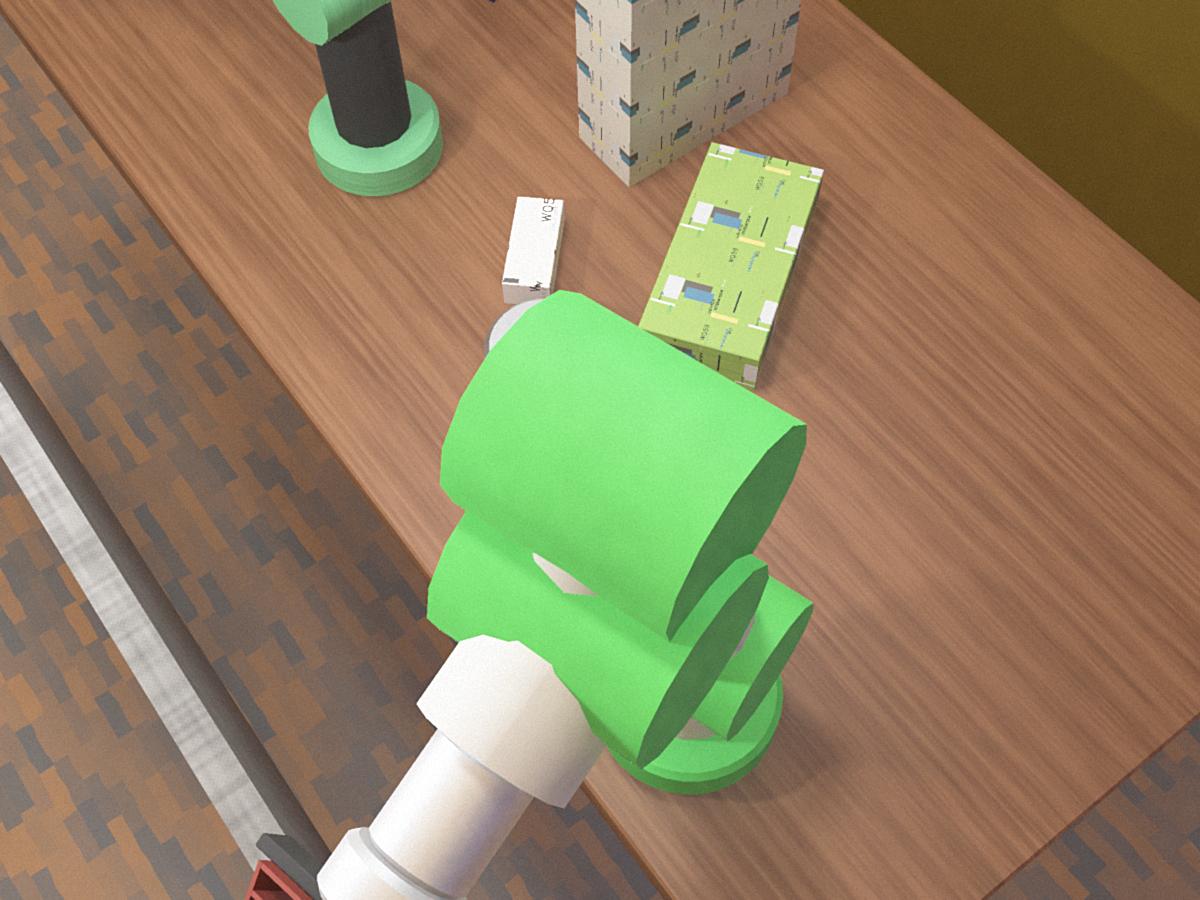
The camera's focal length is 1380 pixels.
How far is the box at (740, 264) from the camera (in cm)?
100.5
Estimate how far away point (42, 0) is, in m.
1.20
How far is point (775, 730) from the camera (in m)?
0.83
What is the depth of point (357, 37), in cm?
96.7
